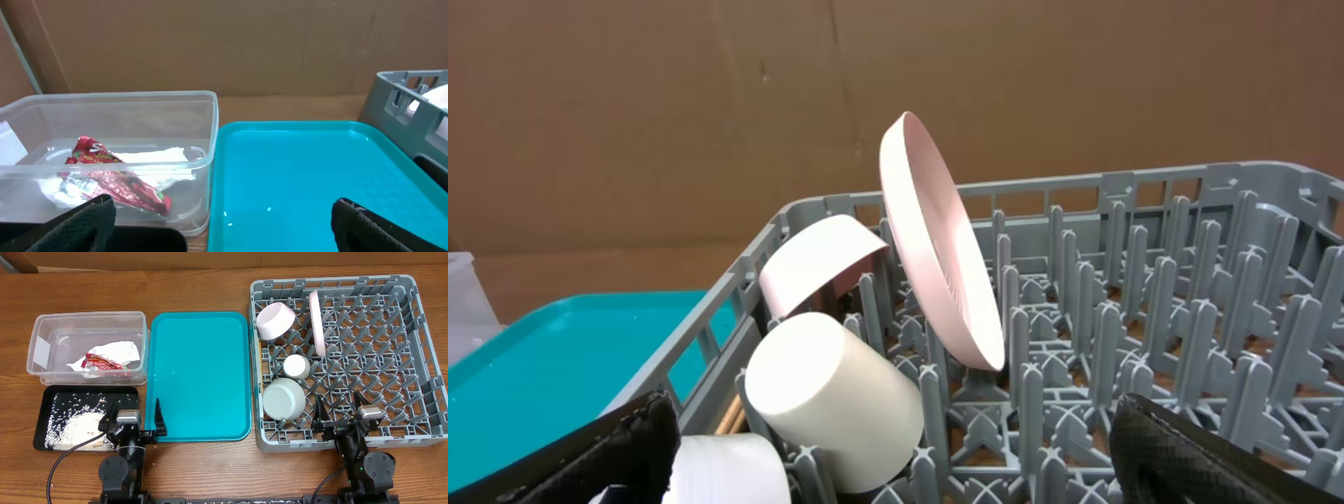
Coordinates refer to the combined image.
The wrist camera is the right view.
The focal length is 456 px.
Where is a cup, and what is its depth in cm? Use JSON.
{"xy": [833, 399], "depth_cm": 21.1}
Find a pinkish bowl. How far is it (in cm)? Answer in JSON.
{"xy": [820, 260], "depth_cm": 34.7}
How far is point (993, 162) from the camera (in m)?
0.587
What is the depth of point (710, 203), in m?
0.677
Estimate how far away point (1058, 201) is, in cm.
48.6
